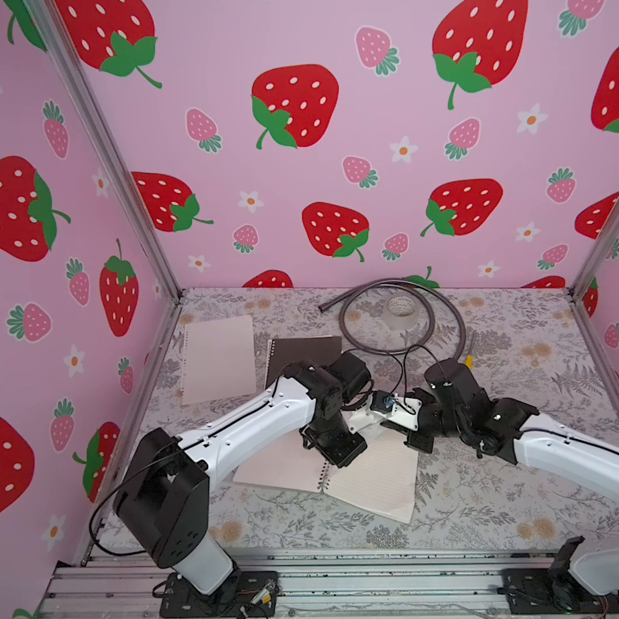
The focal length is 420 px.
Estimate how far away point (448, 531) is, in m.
0.827
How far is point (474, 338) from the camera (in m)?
1.131
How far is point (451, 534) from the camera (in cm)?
82.5
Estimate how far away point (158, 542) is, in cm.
44.1
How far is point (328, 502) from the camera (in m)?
0.861
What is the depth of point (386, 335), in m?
1.142
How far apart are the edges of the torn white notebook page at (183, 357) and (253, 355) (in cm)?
18.0
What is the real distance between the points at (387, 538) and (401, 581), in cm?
7.5
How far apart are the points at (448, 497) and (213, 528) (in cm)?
47.4
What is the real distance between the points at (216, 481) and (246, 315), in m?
0.760
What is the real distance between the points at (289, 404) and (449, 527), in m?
0.487
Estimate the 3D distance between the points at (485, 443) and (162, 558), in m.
0.416
